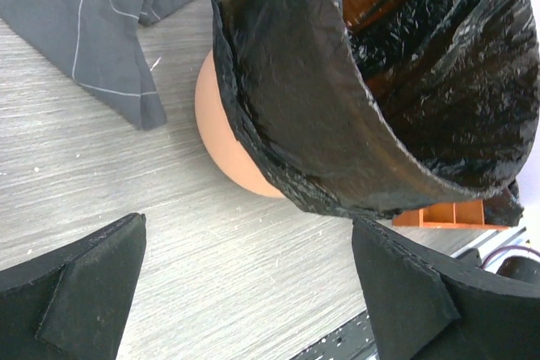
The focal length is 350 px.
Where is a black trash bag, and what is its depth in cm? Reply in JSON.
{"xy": [378, 85], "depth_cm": 37.3}
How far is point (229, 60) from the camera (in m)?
0.270
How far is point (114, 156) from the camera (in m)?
0.350
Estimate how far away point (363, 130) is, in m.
0.191
